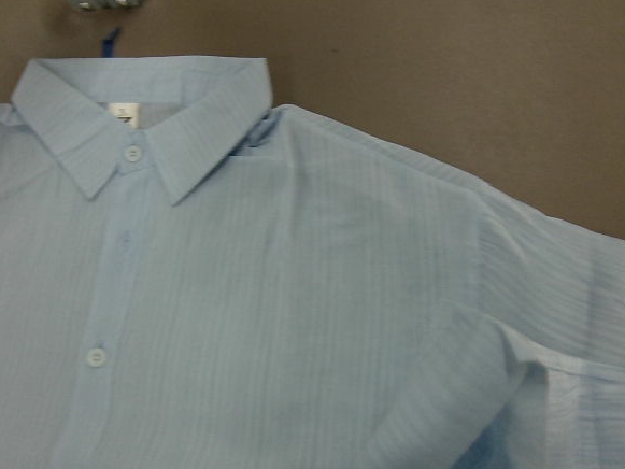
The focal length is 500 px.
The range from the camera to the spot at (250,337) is 12.6 in.
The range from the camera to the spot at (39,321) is 13.6 in.
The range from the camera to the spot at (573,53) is 13.4 in.
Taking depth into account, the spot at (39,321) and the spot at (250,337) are 6.1 in apart.
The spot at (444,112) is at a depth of 13.5 in.
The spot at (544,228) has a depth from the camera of 12.3 in.
